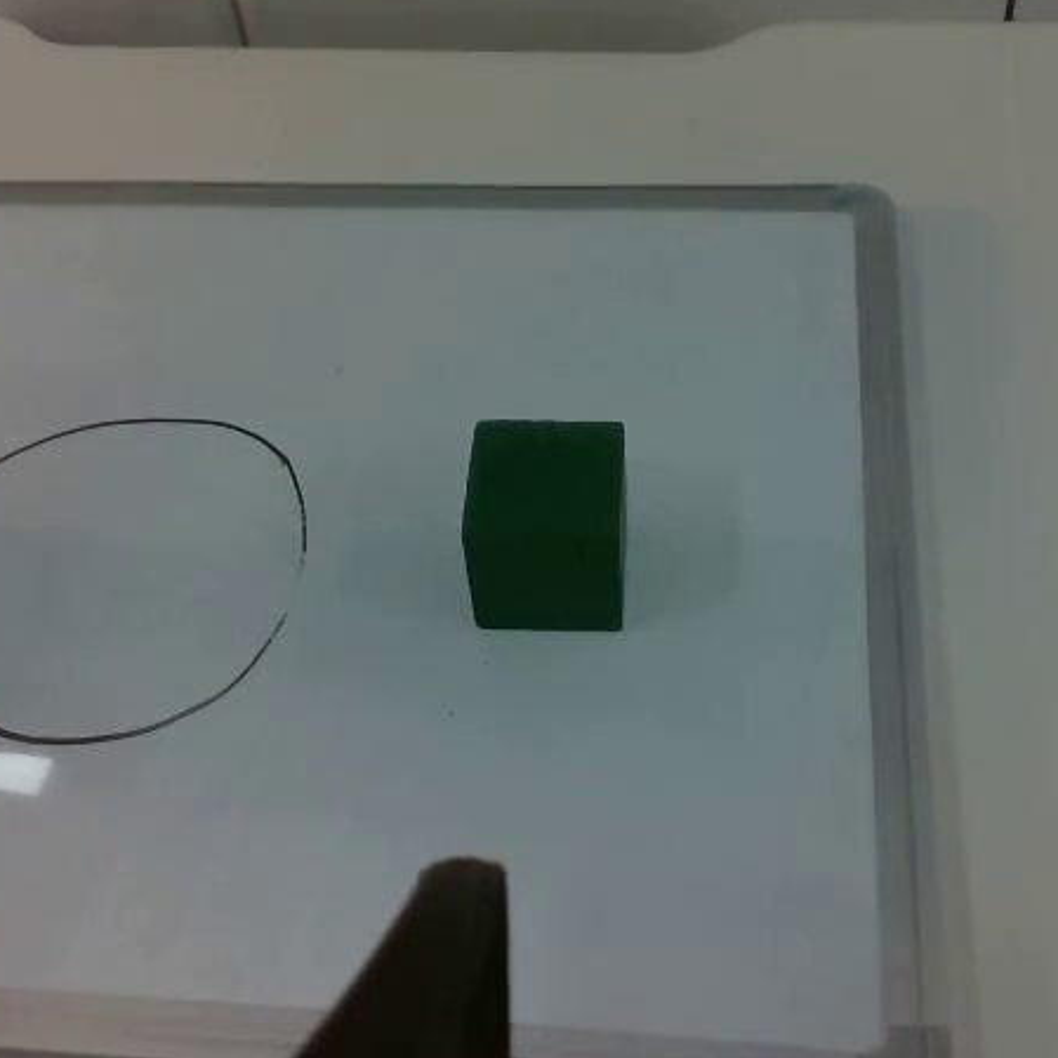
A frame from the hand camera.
From the image, the width of the green cube is estimated at 49 mm.
